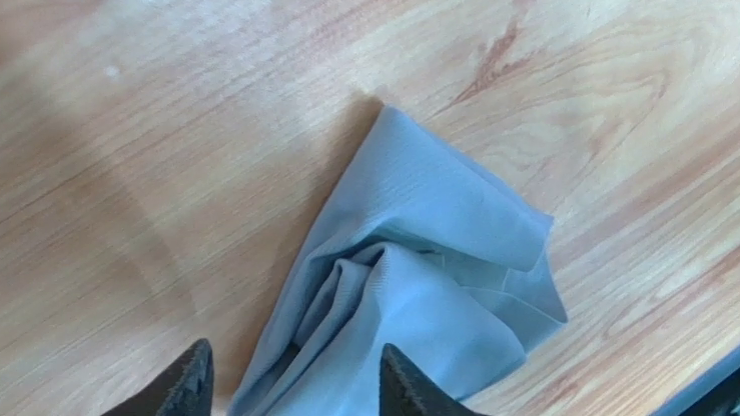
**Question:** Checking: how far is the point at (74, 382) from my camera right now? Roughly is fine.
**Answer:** 14 centimeters

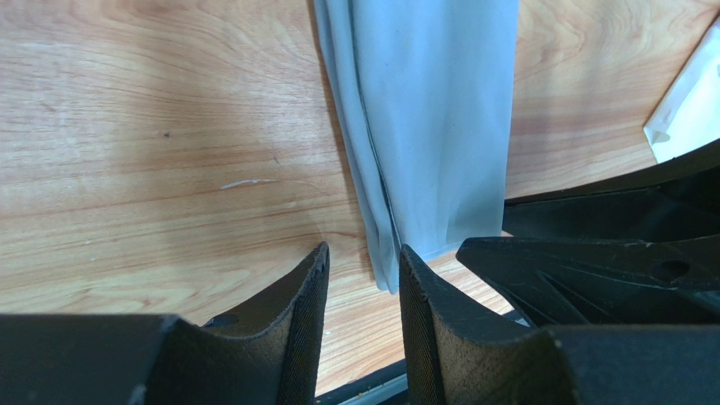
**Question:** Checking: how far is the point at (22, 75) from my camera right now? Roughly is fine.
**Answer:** 9 centimeters

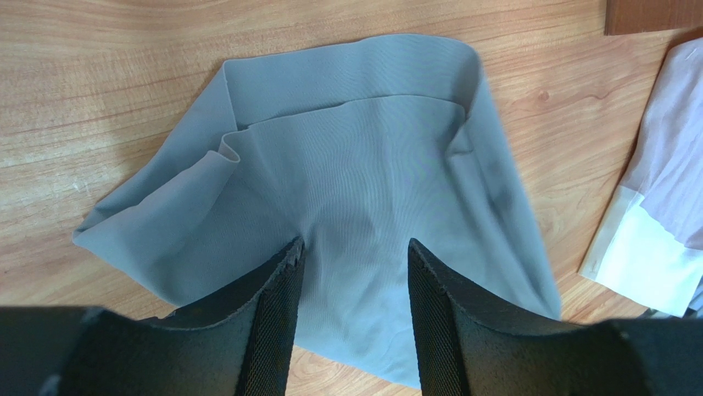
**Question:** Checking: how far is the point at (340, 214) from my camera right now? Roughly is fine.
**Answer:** 16 centimeters

